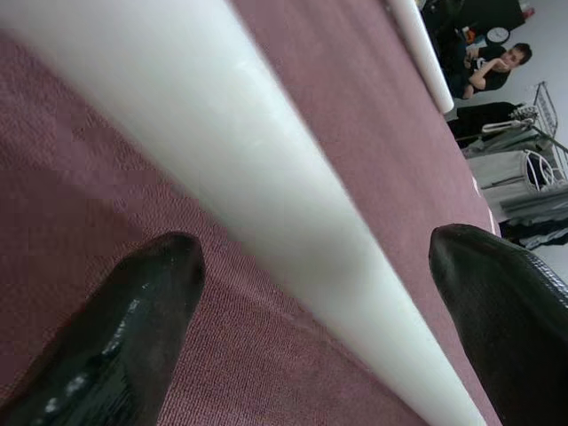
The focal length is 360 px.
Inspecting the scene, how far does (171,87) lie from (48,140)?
0.058 m

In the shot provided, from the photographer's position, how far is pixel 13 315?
0.297ft

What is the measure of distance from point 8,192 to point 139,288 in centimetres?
6.3

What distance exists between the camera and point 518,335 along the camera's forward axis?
0.209 ft

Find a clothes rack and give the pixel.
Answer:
(551,112)

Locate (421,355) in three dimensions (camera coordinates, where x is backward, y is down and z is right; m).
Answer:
(-0.157, 0.063, 0.058)

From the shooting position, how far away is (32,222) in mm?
100

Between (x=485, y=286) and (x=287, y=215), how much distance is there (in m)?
0.047

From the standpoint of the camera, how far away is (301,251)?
0.316 feet

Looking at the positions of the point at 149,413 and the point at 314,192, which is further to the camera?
the point at 314,192

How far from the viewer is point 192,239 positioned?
0.286ft

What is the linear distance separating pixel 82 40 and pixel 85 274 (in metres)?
0.065

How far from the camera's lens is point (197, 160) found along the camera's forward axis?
0.087m

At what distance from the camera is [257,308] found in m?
0.161

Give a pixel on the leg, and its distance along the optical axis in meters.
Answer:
(267, 204), 0.091 meters

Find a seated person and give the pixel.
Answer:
(497, 67)

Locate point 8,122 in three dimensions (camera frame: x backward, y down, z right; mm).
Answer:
(-103, -26, -80)

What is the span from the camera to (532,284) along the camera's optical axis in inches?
2.51

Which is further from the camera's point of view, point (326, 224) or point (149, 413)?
point (326, 224)

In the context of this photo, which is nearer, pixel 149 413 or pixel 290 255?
pixel 149 413
